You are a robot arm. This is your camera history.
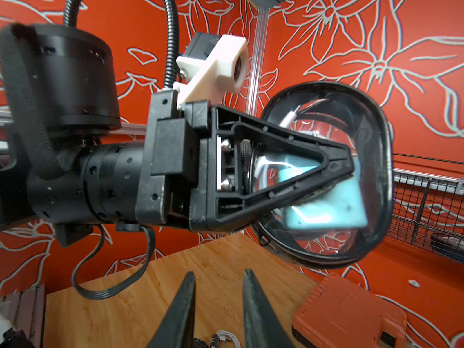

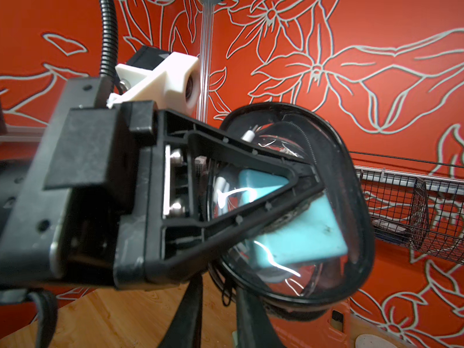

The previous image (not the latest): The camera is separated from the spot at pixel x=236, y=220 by 118 mm.
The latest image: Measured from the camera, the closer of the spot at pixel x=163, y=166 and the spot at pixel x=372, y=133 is the spot at pixel x=163, y=166.
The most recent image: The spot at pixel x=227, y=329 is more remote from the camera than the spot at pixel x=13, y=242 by 438 mm.
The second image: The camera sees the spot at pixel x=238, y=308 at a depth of 74 mm.
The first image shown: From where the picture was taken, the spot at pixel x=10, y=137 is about 132 mm away.
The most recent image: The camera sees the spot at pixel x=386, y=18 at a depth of 502 mm.
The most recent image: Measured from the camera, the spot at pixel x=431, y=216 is 501 mm away.
